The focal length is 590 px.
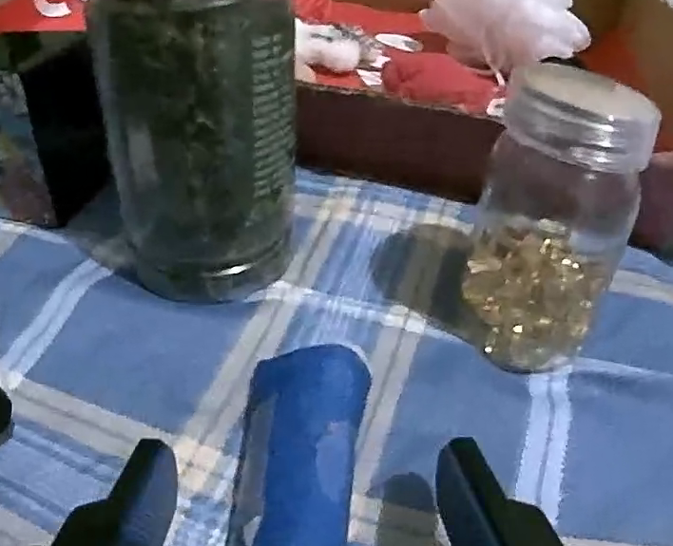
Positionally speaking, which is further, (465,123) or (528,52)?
(528,52)

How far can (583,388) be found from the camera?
6.06 inches

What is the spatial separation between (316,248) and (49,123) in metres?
0.10

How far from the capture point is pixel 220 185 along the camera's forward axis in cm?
15.2

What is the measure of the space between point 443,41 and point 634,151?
0.927ft

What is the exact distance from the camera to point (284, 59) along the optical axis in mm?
145

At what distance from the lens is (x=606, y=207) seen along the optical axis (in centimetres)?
13.0

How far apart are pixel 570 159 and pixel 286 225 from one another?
8.9 centimetres

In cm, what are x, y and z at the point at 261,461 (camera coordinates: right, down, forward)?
(-1.6, 4.1, 12.2)

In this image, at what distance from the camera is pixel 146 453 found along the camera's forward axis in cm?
10.4

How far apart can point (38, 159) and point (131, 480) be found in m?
0.13

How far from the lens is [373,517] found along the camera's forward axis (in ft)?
0.41

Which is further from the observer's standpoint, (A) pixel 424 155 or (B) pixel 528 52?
(B) pixel 528 52

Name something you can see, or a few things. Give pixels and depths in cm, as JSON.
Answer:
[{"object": "white pouf", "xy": [508, 10], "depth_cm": 29.3}, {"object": "blue roll", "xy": [300, 504], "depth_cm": 11.2}]

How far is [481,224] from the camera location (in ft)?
0.51

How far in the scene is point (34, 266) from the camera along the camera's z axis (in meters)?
0.18

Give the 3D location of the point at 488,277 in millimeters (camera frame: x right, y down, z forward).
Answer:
(42, 1, 158)
